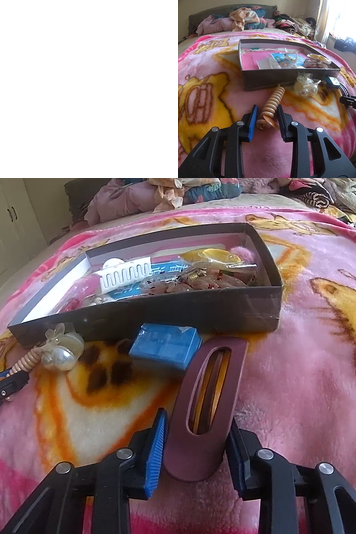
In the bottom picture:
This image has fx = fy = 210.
how long the blue box located at (166,344) is? Give it in millimeters. Format: JSON -> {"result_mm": 45}
What depth would a depth sensor at the camera report for the maroon oval hair clip located at (207,405)? Give it in millimeters. Format: JSON -> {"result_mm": 112}
In this image, which is closer: the white comb located at (126,275) or the blue box located at (166,344)? Format: JSON -> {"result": "blue box"}
How far is the white comb located at (126,275) from the blue box located at (166,344)? Give it in millimeters. Format: JSON -> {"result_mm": 132}
